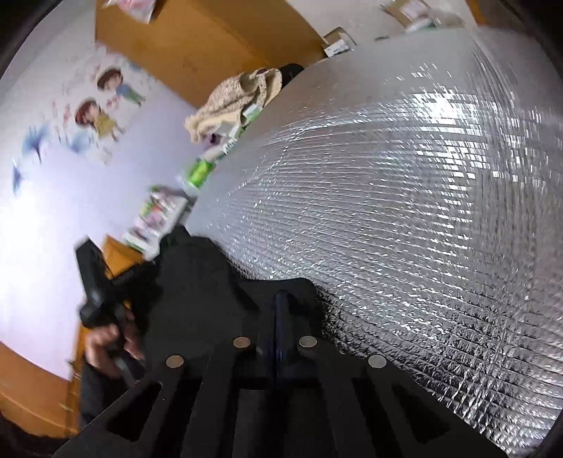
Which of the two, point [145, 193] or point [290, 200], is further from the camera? Point [145, 193]
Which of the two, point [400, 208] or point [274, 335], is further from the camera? Point [400, 208]
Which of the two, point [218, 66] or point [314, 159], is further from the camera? Point [218, 66]
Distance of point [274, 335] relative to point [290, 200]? 123 mm
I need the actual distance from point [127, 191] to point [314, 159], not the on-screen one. 1428 mm
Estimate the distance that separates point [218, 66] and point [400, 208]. 1171 mm
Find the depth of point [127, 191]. 1138 mm
